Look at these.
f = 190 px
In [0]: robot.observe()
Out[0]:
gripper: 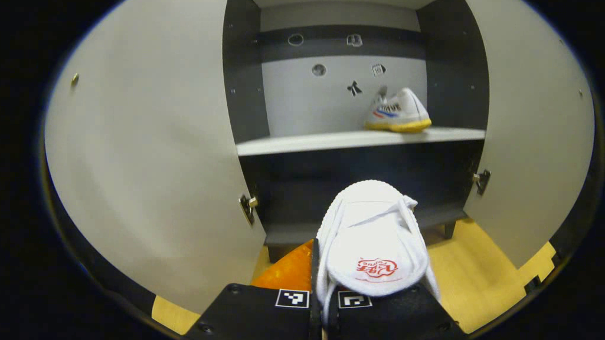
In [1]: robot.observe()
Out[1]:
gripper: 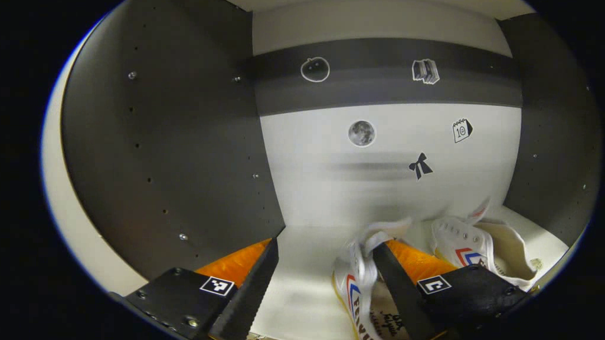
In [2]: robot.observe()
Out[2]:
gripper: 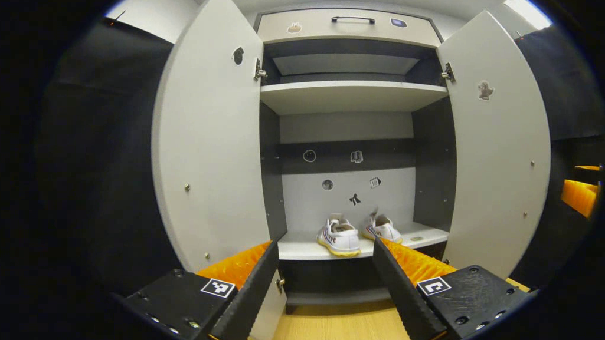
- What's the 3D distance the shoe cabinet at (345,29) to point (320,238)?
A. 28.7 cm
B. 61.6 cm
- B
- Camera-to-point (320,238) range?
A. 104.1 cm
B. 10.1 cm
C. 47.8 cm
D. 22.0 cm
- C
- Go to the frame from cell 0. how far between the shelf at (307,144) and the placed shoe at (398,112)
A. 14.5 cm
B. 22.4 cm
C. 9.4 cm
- A
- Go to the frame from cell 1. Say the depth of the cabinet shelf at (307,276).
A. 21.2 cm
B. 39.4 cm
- A
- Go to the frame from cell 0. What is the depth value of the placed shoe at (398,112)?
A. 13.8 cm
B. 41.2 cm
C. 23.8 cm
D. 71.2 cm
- C
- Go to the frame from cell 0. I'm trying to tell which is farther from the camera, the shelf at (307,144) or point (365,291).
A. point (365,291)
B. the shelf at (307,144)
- B
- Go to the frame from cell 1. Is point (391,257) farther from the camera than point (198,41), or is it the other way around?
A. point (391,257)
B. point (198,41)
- B
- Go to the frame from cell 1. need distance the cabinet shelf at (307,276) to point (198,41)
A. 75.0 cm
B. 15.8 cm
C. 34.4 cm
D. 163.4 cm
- C
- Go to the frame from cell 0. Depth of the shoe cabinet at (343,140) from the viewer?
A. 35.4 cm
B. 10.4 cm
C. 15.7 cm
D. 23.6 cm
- D
